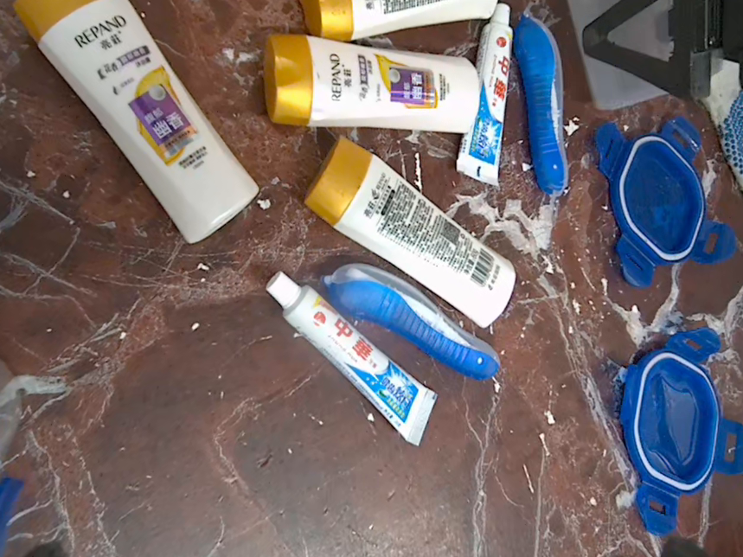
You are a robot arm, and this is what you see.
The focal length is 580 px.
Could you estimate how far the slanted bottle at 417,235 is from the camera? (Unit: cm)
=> Around 29.4 centimeters
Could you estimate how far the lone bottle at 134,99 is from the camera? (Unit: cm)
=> Around 24.4 centimeters
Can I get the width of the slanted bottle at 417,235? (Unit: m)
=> Around 0.036 meters
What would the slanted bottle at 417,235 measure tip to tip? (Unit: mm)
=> Around 119 millimeters
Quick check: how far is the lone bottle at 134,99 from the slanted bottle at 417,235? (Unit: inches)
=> Around 5.6 inches
